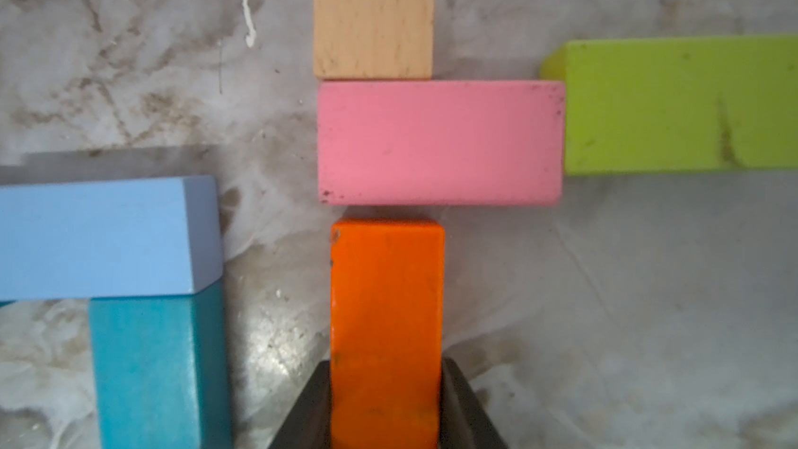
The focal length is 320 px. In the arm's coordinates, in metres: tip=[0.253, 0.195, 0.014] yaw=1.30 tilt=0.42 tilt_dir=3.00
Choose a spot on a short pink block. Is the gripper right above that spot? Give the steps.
Short pink block: pixel (442, 142)
Spot straight below the gripper: (388, 378)
Offset right in the image: about 0.012 m
Offset up in the image: about 0.064 m
Image right, in the arm's axes = (cos(yaw), sin(yaw)) = (cos(1.30), sin(1.30)) = (0.267, 0.964)
Image up, in the arm's axes = (-sin(yaw), cos(yaw)) = (-0.964, 0.267)
Move = offset right * image right + offset up * image up = 0.012 * (0.267, 0.964) + 0.064 * (-0.964, 0.267) = (-0.058, 0.029) m
Goal = tip + move = (0.253, 0.195) + (-0.058, 0.029) = (0.195, 0.224) m
Distance to move = sqrt((-0.058)^2 + 0.029^2) = 0.065 m
Lined up (within 0.02 m)? 0.065 >= 0.02, so no
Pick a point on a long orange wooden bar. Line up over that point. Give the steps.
Long orange wooden bar: pixel (387, 298)
Spot straight below the gripper: (388, 378)
Offset right in the image: about 0.000 m
Offset up in the image: about 0.028 m
Image right, in the arm's axes = (cos(yaw), sin(yaw)) = (cos(1.30), sin(1.30)) = (0.267, 0.964)
Image up, in the arm's axes = (-sin(yaw), cos(yaw)) = (-0.964, 0.267)
Move = offset right * image right + offset up * image up = 0.000 * (0.267, 0.964) + 0.028 * (-0.964, 0.267) = (-0.027, 0.007) m
Goal = tip + move = (0.253, 0.195) + (-0.027, 0.007) = (0.226, 0.202) m
Distance to move = sqrt((-0.027)^2 + 0.007^2) = 0.028 m
Lined up already (within 0.02 m)? 0.028 >= 0.02, so no
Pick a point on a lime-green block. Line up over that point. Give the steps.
Lime-green block: pixel (692, 106)
Spot straight below the gripper: (388, 378)
Offset right in the image: about 0.072 m
Offset up in the image: about 0.072 m
Image right, in the arm's axes = (cos(yaw), sin(yaw)) = (cos(1.30), sin(1.30)) = (0.267, 0.964)
Image up, in the arm's axes = (-sin(yaw), cos(yaw)) = (-0.964, 0.267)
Move = offset right * image right + offset up * image up = 0.072 * (0.267, 0.964) + 0.072 * (-0.964, 0.267) = (-0.050, 0.089) m
Goal = tip + move = (0.253, 0.195) + (-0.050, 0.089) = (0.203, 0.284) m
Distance to move = sqrt((-0.050)^2 + 0.089^2) = 0.102 m
Lined up already (within 0.02 m)? 0.102 >= 0.02, so no
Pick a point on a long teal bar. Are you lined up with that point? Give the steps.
Long teal bar: pixel (160, 385)
Spot straight below the gripper: (388, 378)
Offset right in the image: about -0.060 m
Offset up in the image: about 0.004 m
Image right, in the arm's axes = (cos(yaw), sin(yaw)) = (cos(1.30), sin(1.30)) = (0.267, 0.964)
Image up, in the arm's axes = (-sin(yaw), cos(yaw)) = (-0.964, 0.267)
Move = offset right * image right + offset up * image up = -0.060 * (0.267, 0.964) + 0.004 * (-0.964, 0.267) = (-0.020, -0.057) m
Goal = tip + move = (0.253, 0.195) + (-0.020, -0.057) = (0.233, 0.138) m
Distance to move = sqrt((-0.020)^2 + (-0.057)^2) = 0.060 m
Lined up (within 0.02 m)? 0.060 >= 0.02, so no
